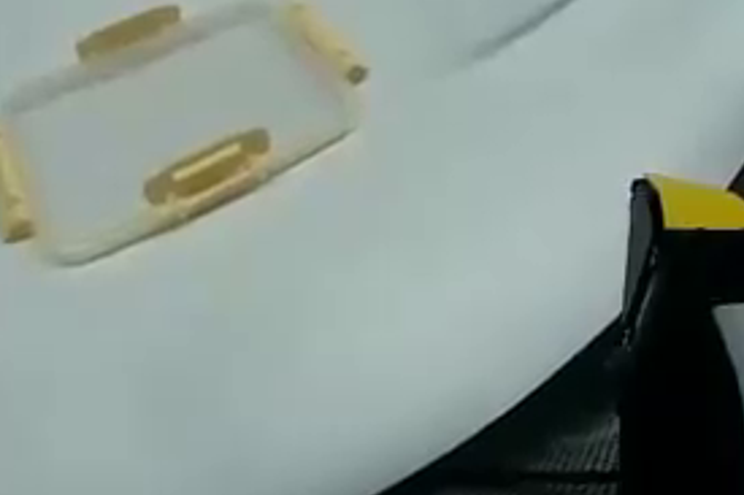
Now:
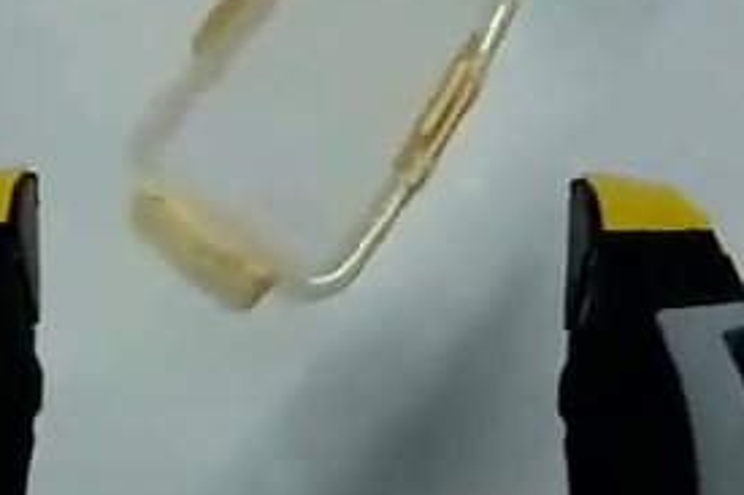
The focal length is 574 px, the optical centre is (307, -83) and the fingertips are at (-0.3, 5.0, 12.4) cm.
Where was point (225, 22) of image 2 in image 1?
[110, 48]
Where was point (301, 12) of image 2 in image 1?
[174, 69]
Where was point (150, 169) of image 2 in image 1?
[8, 121]
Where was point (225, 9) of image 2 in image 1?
[111, 36]
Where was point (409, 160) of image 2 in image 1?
[160, 197]
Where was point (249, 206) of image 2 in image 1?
[51, 176]
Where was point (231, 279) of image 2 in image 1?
[6, 216]
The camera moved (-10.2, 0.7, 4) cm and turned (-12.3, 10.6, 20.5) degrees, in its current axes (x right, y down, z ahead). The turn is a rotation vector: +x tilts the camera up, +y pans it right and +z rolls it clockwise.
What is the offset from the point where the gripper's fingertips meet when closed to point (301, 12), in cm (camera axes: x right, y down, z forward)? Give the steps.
Same point in image 1: (174, 69)
Lens distortion: small
With the camera's turn undone = (174, 69) rotated by (12.3, -10.6, -20.5) degrees = (108, 5)
Parallax in x = 108 - 301 = -193 px
Pixels from centre = 108 - 307 = -199 px
Depth = (focal length × move right - pixels from centre × move ahead) / parallax = (574 × (-10.2) - (-199) × 4) / (-193) = (-5854.8 - (-796)) / (-193) = -5058.8 / (-193) = 26.2 cm
Right of the camera = (x - centre x) × depth / focal length = (301 - 307) × 26.2 / 574 = -0.3 cm
Down from the camera = (y - centre y) × depth / focal length = (12 - (-83)) × 26.2 / 574 = 4.3 cm
Offset = (right, down, depth) - fingertips = (-0.3, 4.3, 26.2) - (-0.3, 5.0, 12.4) = (0.0, -0.7, 13.8) cm
Between the fingers? no
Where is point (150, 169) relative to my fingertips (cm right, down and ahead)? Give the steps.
Same point in image 1: (8, 121)
Lens distortion: too large to triangulate
Depth by eye ≈ 21.9 cm
Right of the camera ≈ -6.6 cm
Down from the camera ≈ 10.6 cm
Offset = (right, down, depth) - fingertips = (-6.6, 10.6, 21.9) - (-0.3, 5.0, 12.4) = (-6.3, 5.6, 9.5) cm
Between the fingers? no
